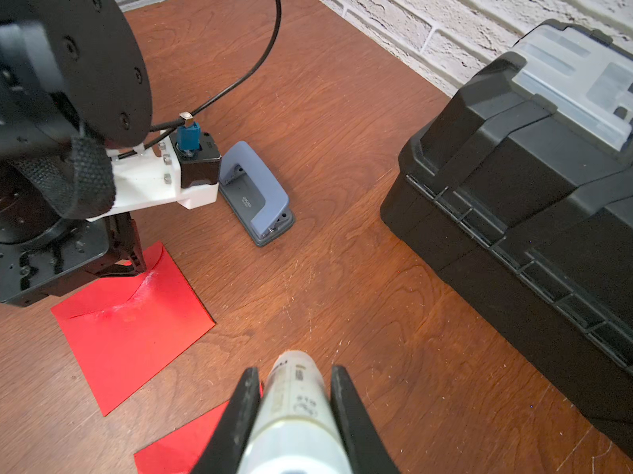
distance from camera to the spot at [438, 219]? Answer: about 269 mm
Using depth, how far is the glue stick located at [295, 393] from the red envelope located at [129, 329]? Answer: about 247 mm
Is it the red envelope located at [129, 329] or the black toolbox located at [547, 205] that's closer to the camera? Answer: the black toolbox
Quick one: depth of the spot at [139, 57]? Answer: about 116 mm
